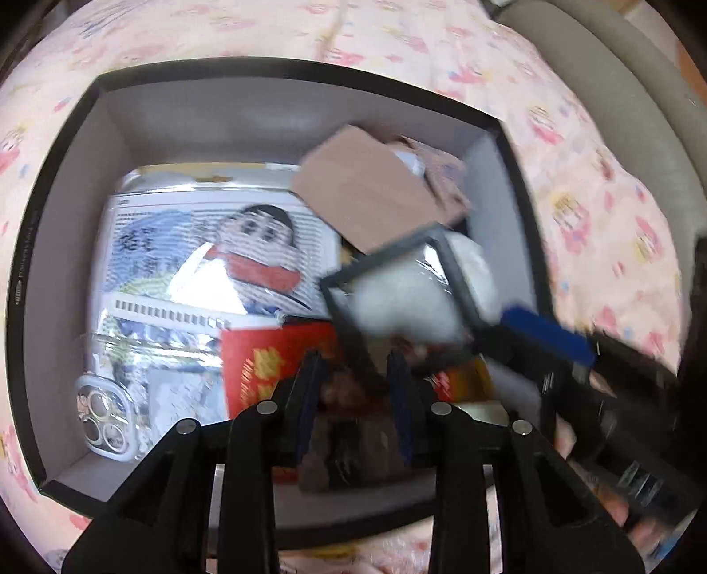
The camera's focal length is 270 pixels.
What's the distance to the point at pixel (363, 198) from the camera position, in centimetres?
19.7 centimetres
What depth does the camera see the black box at pixel (266, 69) at, in centimetres?
14.5 centimetres
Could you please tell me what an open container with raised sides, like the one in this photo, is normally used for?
It is normally used for storing and organising small items.
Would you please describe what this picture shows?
A black gripper reaches over an open grey box with a black rim, holding a dark-framed item above a cartoon-printed package, a red packet with yellow characters, a folded brown piece and other small things, all on pink patterned fabric.
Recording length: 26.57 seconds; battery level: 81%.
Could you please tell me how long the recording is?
The recording is 26.57 seconds long.
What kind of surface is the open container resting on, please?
It is resting on pale pink fabric with a colourful cartoon print, which looks like bedding.
